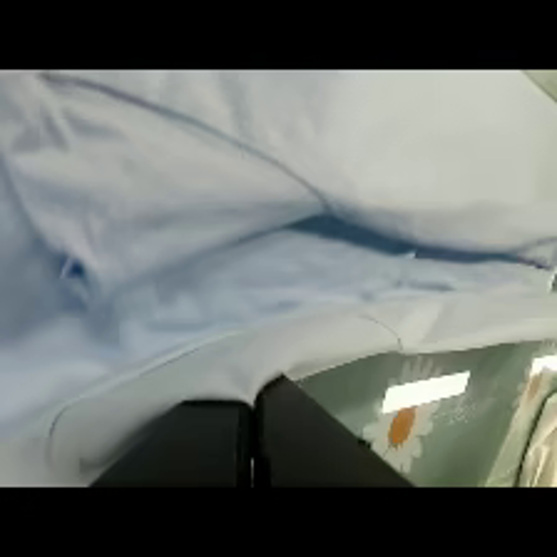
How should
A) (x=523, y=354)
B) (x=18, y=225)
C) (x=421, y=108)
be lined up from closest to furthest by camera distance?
(x=18, y=225) → (x=421, y=108) → (x=523, y=354)

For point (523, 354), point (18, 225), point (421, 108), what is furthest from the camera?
point (523, 354)

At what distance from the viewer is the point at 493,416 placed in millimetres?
646

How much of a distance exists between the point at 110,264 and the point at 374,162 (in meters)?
0.193

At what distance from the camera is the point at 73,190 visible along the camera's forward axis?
0.243 meters

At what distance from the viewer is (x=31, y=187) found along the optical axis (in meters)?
0.229

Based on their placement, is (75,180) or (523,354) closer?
(75,180)

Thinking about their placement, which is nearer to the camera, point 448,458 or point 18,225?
point 18,225

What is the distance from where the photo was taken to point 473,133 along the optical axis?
1.472ft

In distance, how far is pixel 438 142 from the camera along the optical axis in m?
0.421

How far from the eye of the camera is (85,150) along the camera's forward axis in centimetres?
24.5

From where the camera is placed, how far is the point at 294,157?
1.069ft

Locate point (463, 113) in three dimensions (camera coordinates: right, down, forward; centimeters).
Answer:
(14.8, -12.7, 43.3)

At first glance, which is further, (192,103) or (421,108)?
(421,108)

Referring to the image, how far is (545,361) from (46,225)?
65.2 centimetres

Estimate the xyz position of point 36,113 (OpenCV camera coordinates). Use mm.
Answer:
(-85, -66, 226)

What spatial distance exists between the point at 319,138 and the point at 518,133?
0.801ft

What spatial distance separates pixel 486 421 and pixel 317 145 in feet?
1.401

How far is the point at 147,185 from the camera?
0.267 metres

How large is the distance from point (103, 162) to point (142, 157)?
0.019 m

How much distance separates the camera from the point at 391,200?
1.294ft

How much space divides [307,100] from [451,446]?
404 mm

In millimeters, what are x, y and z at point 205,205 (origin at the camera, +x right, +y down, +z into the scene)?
(-26, -40, 290)
